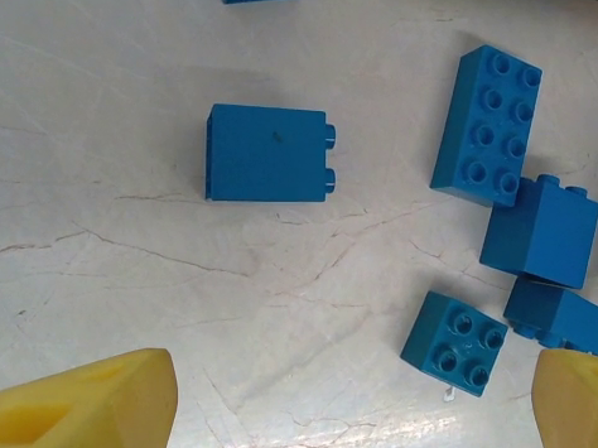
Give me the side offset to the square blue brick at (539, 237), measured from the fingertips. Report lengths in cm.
7.6cm to the right.

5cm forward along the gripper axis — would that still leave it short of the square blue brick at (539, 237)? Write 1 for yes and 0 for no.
1

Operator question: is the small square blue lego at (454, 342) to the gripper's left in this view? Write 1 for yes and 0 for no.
0

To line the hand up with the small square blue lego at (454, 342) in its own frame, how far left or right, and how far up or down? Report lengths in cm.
4.1cm to the right, 7.1cm down.

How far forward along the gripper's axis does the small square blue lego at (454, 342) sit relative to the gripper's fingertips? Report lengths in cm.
8.5cm.

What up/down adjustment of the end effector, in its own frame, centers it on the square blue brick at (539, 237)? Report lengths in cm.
3.4cm down.

